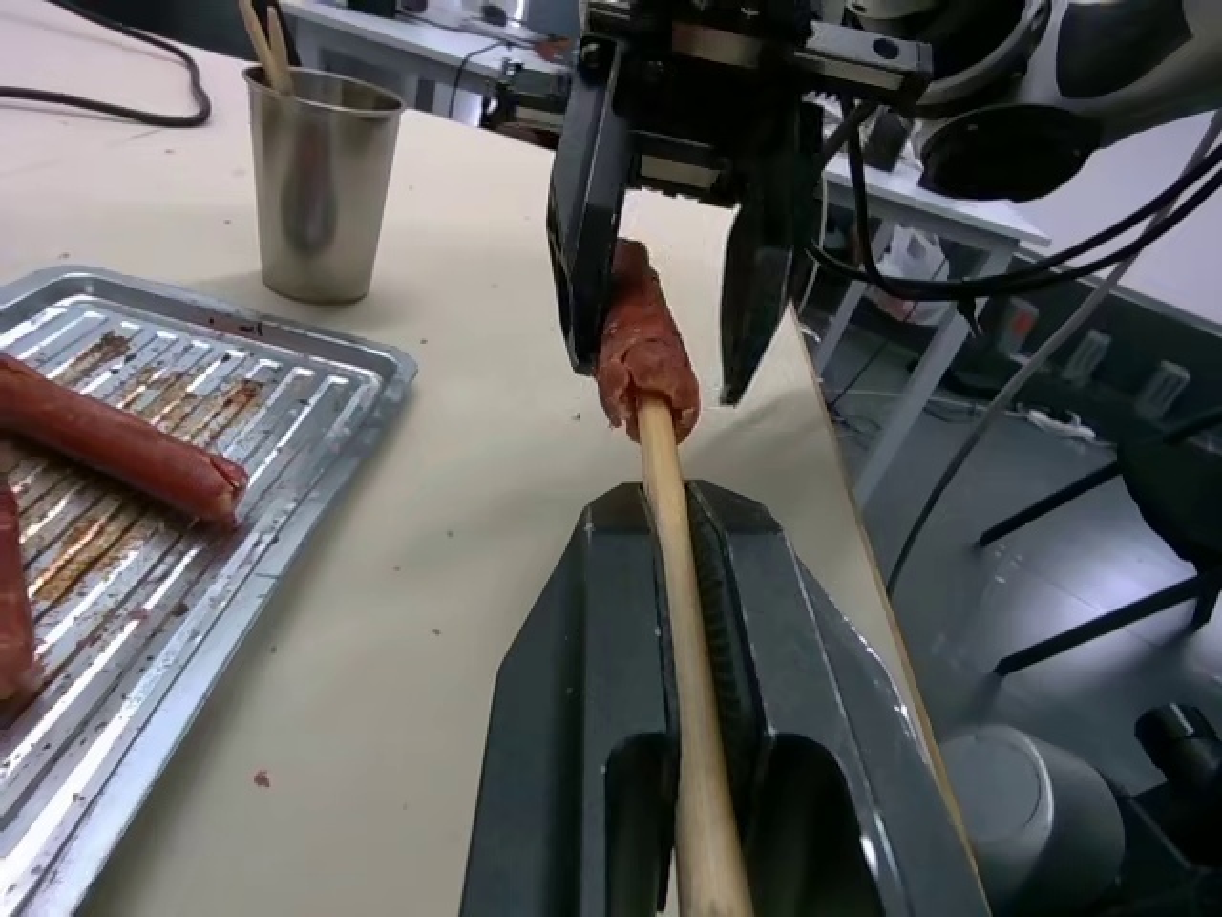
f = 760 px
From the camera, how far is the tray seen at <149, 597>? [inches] 7.1 inches
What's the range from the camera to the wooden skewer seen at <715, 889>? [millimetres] 60 millimetres
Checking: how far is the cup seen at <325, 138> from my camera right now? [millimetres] 297 millimetres
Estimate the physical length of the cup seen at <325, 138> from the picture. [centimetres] 9.9 centimetres
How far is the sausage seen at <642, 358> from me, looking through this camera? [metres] 0.133 metres
